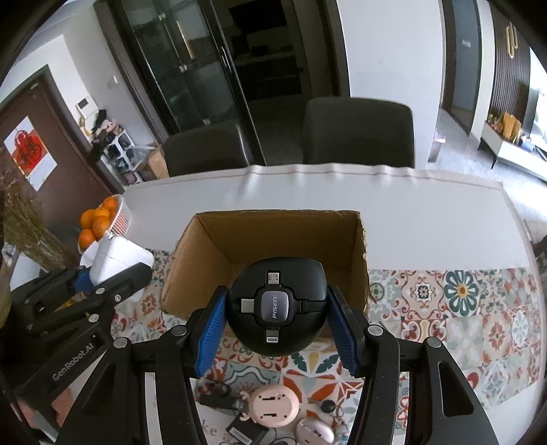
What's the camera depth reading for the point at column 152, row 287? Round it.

0.43 m from the camera.

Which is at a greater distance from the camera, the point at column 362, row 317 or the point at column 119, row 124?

The point at column 119, row 124 is more distant.

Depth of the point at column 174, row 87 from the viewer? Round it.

Maybe 1.20 m.

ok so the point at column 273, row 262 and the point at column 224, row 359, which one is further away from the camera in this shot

Looks like the point at column 224, row 359.

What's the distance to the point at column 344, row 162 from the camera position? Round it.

Maybe 0.66 m.

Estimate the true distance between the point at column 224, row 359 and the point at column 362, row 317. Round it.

Around 0.31 m, point to point.

